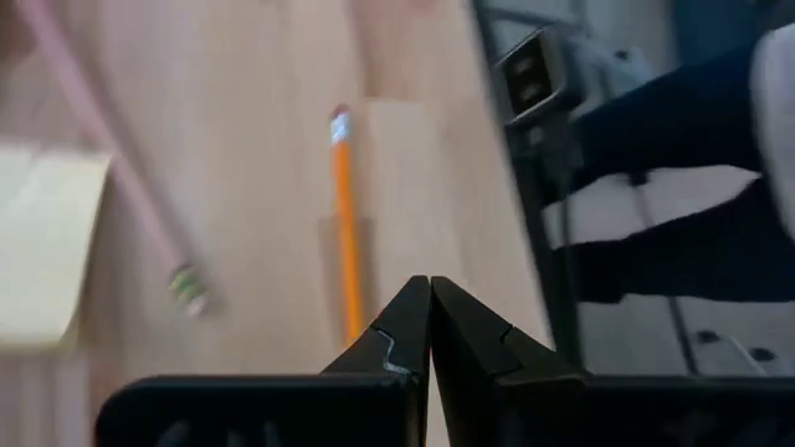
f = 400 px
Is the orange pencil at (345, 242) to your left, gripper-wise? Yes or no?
yes
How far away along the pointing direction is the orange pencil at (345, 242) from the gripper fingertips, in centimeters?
approximately 9.1 cm
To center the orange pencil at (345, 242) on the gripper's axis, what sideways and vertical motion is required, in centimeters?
left by 3.8 cm and down by 2.1 cm
